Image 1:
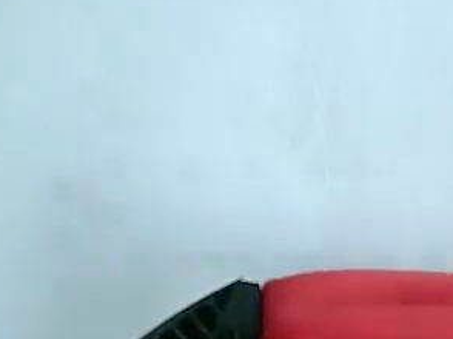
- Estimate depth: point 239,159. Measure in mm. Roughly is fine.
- 255 mm
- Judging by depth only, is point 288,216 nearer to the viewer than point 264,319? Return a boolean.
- false
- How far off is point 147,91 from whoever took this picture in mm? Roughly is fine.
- 274 mm
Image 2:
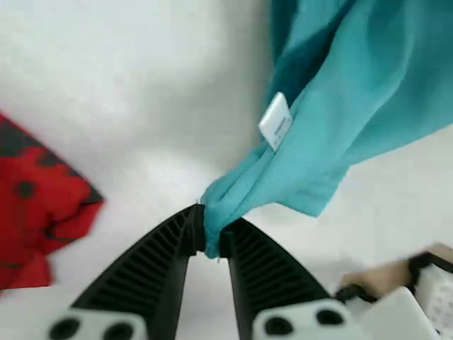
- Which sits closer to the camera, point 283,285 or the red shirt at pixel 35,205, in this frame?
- point 283,285
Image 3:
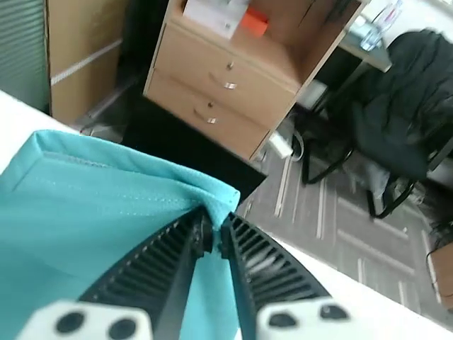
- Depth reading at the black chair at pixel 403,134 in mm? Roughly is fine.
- 1679 mm
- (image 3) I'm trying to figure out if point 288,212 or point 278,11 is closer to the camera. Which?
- point 278,11
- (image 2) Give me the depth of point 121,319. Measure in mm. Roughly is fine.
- 73 mm
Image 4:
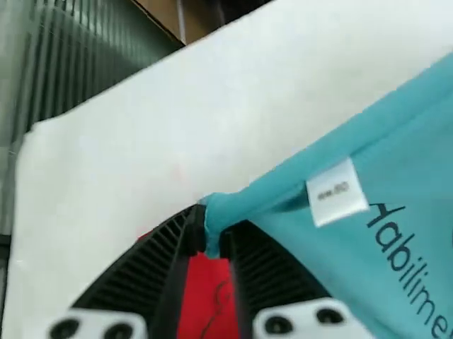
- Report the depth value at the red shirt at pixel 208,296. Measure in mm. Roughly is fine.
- 279 mm
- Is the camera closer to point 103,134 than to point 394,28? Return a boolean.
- false
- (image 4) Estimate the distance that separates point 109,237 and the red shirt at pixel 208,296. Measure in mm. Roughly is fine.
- 135 mm
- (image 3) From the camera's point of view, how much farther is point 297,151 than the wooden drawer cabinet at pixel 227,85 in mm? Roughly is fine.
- 655 mm
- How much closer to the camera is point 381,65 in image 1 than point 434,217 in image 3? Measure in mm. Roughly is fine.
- 1814 mm
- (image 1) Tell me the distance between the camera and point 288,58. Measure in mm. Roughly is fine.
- 257 mm
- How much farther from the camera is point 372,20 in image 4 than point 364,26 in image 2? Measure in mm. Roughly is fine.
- 147 mm
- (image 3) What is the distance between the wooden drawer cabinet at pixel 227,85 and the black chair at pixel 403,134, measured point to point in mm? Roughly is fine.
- 1026 mm
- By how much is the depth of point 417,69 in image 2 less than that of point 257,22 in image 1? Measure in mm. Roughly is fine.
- 114 mm
